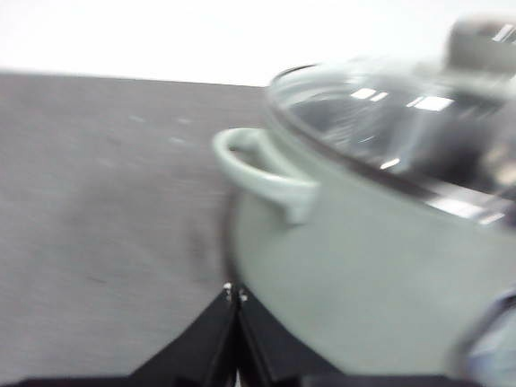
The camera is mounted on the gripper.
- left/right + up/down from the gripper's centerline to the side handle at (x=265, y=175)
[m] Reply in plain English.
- About 0.015 m to the right and 0.019 m up.
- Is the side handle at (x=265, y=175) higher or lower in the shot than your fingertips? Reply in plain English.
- The side handle at (x=265, y=175) is higher in the shot.
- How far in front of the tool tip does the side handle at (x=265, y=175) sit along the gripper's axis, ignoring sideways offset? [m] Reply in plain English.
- It's 0.084 m.
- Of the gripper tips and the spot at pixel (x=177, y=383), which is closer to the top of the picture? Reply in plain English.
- The gripper tips are closer to the top edge than the spot at pixel (x=177, y=383).
